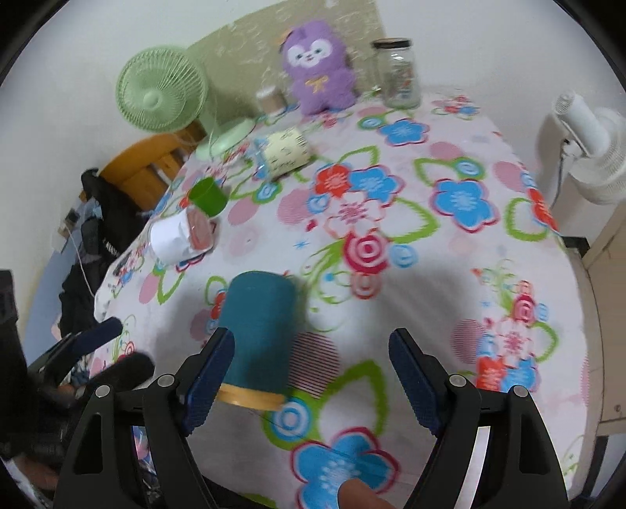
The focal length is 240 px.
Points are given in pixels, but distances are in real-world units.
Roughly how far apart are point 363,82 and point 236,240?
47.0 centimetres

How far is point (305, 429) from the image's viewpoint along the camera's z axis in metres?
0.165

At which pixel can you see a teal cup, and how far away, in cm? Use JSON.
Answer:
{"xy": [258, 333], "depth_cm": 17.2}

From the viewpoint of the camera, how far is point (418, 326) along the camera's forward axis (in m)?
0.180

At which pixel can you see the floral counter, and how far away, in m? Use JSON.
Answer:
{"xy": [450, 274], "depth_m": 0.191}

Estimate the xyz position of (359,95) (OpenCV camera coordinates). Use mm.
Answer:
(110, -396, 442)

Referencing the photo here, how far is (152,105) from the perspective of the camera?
315 mm

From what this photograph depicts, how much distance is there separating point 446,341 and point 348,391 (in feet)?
0.288

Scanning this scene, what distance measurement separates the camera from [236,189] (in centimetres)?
37.0

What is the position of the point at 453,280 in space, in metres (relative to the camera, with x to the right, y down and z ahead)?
(0.126, 0.011, 0.187)

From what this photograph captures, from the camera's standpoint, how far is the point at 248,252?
11.18 inches

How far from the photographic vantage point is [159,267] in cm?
34.2

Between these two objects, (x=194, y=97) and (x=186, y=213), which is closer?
(x=186, y=213)

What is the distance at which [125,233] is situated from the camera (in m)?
0.802

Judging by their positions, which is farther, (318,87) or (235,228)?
(318,87)

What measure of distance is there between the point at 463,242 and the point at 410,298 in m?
0.081

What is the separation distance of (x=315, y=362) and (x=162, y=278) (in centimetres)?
27.5

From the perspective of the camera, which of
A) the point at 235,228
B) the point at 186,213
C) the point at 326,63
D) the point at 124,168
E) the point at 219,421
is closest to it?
the point at 219,421

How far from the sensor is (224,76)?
1.448 feet
